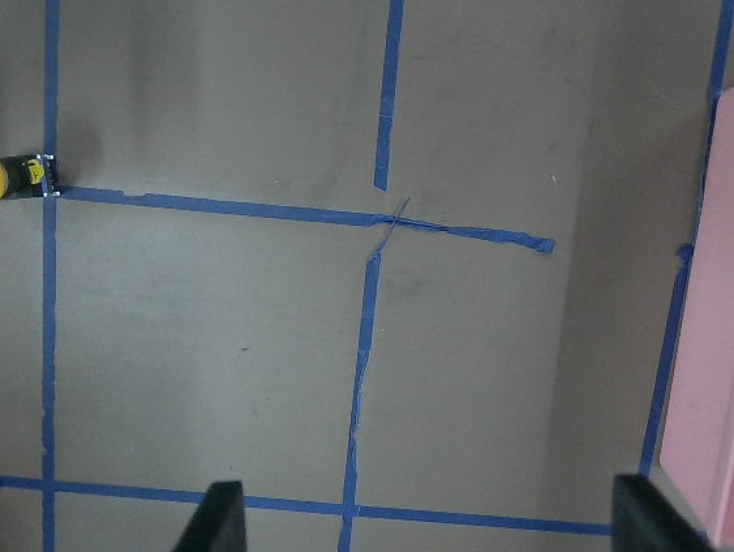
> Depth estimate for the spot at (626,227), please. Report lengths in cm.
About 45.2 centimeters.
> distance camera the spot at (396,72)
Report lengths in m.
About 0.433 meters.
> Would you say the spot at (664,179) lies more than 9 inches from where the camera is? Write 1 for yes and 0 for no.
1
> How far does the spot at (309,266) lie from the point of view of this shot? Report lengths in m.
About 0.460 meters.
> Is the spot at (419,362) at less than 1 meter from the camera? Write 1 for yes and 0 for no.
1
